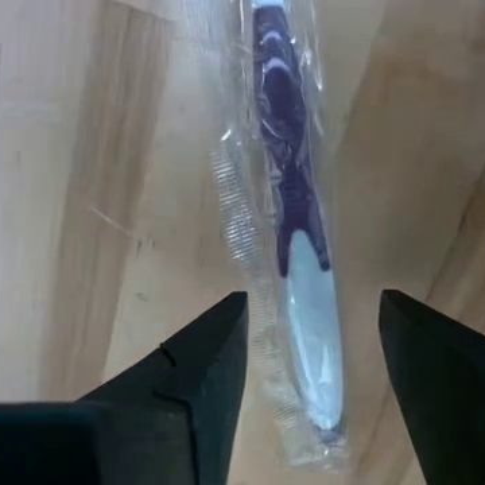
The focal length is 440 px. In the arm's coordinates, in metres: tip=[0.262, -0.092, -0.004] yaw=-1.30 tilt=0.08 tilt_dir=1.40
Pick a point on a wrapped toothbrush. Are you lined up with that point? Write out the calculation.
Wrapped toothbrush: at (298, 256)
Where the gripper would land: (323, 308)
Offset right in the image ≈ -0.006 m
Offset up in the image ≈ 0.014 m
Image right, in the arm's axes = (cos(yaw), sin(yaw)) = (cos(-1.30), sin(-1.30)) = (0.267, -0.964)
Image up, in the arm's axes = (-sin(yaw), cos(yaw)) = (0.964, 0.267)
Move = offset right × image right + offset up × image up = -0.006 × (0.267, -0.964) + 0.014 × (0.964, 0.267) = (0.012, 0.010) m
Goal = tip + move = (0.262, -0.092) + (0.012, 0.010) = (0.274, -0.082) m
Length of the move = √(0.012² + 0.010²) = 0.016 m
Lined up (within 0.02 m)? 0.016 < 0.02, so yes
